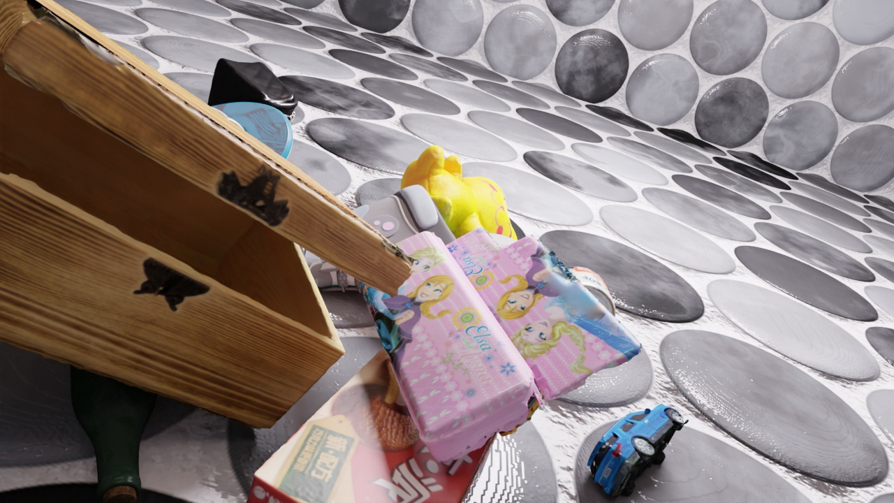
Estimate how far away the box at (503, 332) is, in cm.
49.9
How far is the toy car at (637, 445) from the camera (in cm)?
56.3
